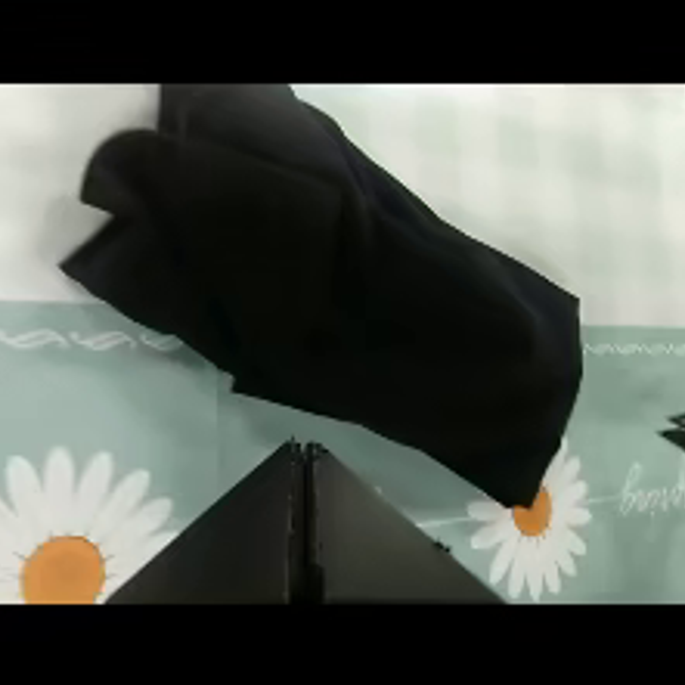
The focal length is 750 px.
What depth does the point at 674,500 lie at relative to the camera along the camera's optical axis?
585 mm

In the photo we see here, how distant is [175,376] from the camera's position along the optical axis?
381 mm

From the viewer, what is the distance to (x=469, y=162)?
518 mm

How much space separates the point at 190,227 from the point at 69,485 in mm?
141

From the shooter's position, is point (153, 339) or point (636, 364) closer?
point (153, 339)

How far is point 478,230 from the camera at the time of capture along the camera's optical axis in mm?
514

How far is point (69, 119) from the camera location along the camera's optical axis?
37.1cm

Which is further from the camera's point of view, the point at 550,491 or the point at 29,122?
the point at 550,491

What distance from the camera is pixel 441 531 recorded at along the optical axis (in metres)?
0.46

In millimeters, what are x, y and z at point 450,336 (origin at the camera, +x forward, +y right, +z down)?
(454, 66, -4)

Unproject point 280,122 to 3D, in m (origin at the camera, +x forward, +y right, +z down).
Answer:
(0.407, -0.034, -0.120)

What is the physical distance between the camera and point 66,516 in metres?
0.34

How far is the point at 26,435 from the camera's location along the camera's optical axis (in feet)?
1.10

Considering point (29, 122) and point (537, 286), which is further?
point (537, 286)

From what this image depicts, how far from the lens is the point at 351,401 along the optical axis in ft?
1.42

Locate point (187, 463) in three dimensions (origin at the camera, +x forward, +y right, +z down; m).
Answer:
(0.377, -0.079, 0.062)

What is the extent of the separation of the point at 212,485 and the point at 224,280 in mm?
107

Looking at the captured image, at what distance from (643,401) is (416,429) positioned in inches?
8.91

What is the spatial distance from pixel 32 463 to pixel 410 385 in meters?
0.22

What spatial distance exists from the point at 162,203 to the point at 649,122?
449 millimetres

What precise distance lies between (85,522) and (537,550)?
11.86 inches
